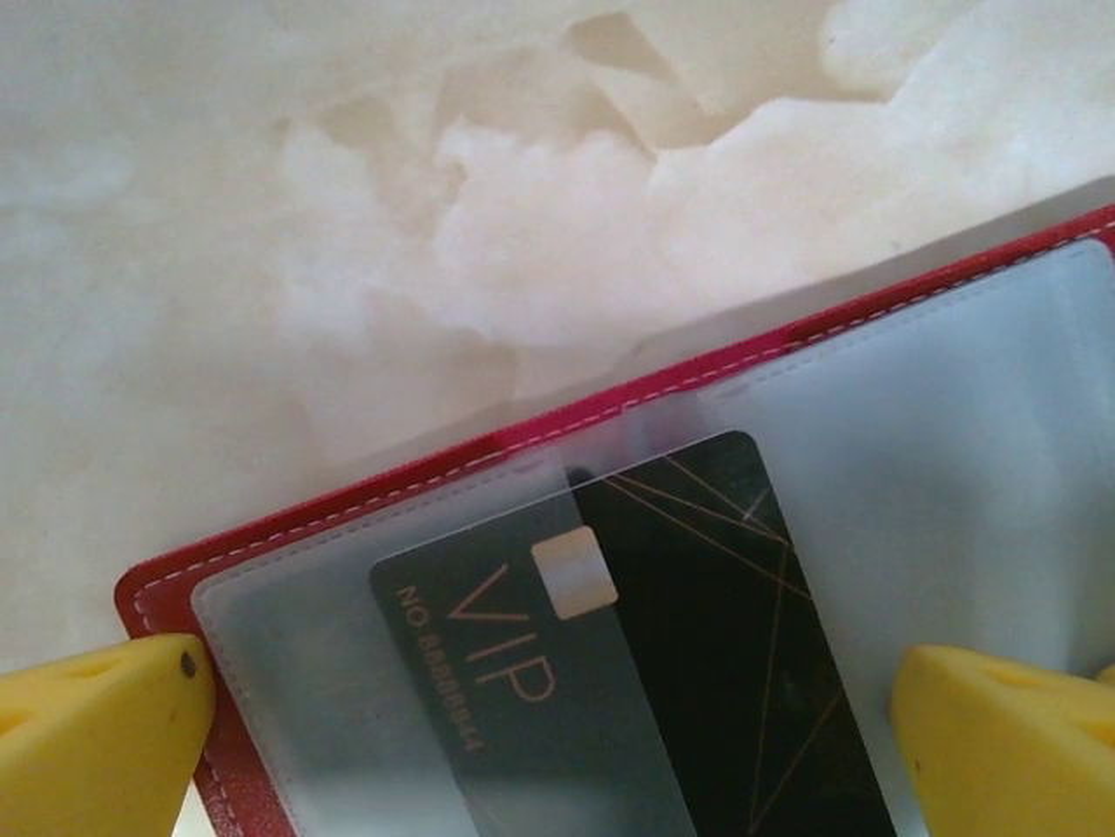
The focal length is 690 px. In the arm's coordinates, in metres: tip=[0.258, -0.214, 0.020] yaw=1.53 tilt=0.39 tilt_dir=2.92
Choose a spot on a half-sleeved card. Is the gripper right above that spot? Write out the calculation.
Half-sleeved card: pixel (697, 611)
Where the gripper would land: (551, 674)
Gap right in the picture ≈ 0.020 m
Gap up in the picture ≈ 0.010 m
Picture right, in the arm's axes = (cos(yaw), sin(yaw)) = (cos(1.53), sin(1.53)) = (0.041, 0.999)
Picture up, in the arm's axes = (-sin(yaw), cos(yaw)) = (-0.999, 0.041)
Move = gap right × picture right + gap up × picture up = 0.020 × (0.041, 0.999) + 0.010 × (-0.999, 0.041) = (-0.009, 0.020) m
Target = tip + move = (0.258, -0.214) + (-0.009, 0.020) = (0.249, -0.194) m
Length of the move = √((-0.009)² + 0.020²) = 0.022 m
Lined up (within 0.02 m)? 0.022 ≥ 0.02, so no
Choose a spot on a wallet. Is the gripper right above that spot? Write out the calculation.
Wallet: pixel (349, 506)
Where the gripper would land: (551, 674)
Gap right in the picture ≈ -0.028 m
Gap up in the picture ≈ 0.022 m
Picture right, in the arm's axes = (cos(yaw), sin(yaw)) = (cos(1.53), sin(1.53)) = (0.041, 0.999)
Picture up, in the arm's axes = (-sin(yaw), cos(yaw)) = (-0.999, 0.041)
Move = gap right × picture right + gap up × picture up = -0.028 × (0.041, 0.999) + 0.022 × (-0.999, 0.041) = (-0.023, -0.027) m
Target = tip + move = (0.258, -0.214) + (-0.023, -0.027) = (0.235, -0.241) m
Length of the move = √((-0.023)² + (-0.027)²) = 0.035 m
Lined up (within 0.02 m)? 0.035 ≥ 0.02, so no
